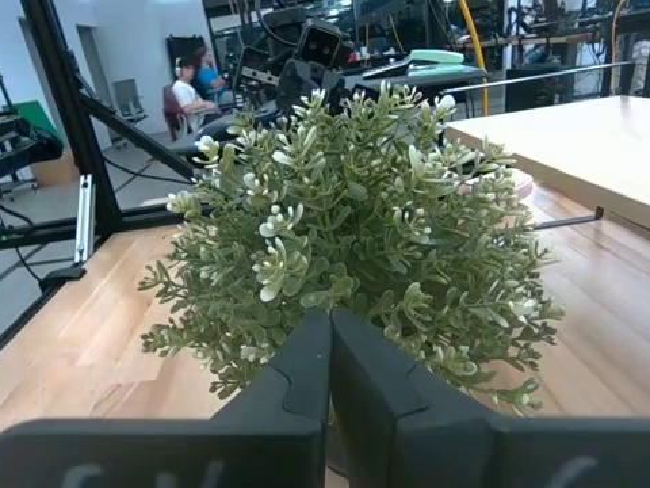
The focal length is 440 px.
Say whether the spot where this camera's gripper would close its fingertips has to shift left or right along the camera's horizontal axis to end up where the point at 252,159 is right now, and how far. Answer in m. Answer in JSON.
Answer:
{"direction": "left", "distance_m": 0.027}

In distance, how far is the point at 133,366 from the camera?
1.290ft

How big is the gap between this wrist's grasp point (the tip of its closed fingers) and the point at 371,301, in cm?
4.6

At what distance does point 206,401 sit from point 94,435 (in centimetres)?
33.5

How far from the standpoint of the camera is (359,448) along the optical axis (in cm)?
7.8

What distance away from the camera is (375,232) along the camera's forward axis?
0.150 metres

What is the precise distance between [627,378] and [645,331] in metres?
0.065

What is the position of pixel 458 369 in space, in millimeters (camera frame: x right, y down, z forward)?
(45, 42, 151)

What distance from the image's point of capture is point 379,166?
0.151m

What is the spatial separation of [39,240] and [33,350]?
0.403 metres

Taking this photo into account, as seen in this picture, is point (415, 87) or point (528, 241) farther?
point (415, 87)

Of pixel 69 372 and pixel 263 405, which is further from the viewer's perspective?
pixel 69 372

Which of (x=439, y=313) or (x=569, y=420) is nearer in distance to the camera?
(x=569, y=420)

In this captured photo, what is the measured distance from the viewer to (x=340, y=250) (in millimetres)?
149

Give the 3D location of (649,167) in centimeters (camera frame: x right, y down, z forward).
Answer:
(19.3, -4.6, 27.5)

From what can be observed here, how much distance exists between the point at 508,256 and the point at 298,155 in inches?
3.24

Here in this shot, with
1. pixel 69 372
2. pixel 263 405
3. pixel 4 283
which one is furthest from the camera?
pixel 4 283

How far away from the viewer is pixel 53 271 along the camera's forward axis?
23.80 inches

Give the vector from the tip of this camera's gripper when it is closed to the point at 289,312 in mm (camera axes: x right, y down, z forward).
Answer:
(-14, 3, 35)

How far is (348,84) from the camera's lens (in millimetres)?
577

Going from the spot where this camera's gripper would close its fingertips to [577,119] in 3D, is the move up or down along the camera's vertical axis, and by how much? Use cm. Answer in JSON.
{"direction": "up", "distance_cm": 13.4}

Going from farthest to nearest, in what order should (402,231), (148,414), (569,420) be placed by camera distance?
(148,414), (402,231), (569,420)

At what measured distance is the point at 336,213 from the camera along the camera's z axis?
148mm

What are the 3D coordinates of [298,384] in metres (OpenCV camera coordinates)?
(-0.004, 0.021, 0.066)

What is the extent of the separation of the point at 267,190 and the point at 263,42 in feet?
1.604

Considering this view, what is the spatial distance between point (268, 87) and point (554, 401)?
1.460 ft

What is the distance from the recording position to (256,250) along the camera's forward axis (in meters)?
0.149
